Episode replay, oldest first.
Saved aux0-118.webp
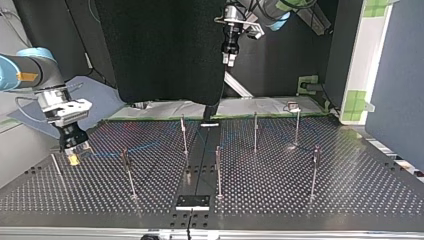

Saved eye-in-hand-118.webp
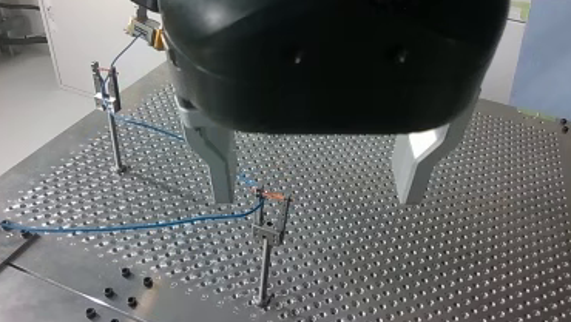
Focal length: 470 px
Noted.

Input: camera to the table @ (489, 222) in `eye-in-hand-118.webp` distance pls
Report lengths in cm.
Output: 67.9 cm
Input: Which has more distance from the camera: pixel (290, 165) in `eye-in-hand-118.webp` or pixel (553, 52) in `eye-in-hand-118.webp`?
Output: pixel (553, 52) in `eye-in-hand-118.webp`
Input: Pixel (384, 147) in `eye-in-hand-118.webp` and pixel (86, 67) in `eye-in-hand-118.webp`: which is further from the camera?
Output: pixel (86, 67) in `eye-in-hand-118.webp`
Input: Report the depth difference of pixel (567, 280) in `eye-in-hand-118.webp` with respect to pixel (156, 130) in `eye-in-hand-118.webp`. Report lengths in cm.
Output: -17.3 cm
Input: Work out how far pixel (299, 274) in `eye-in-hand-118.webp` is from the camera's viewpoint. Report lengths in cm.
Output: 56.9 cm
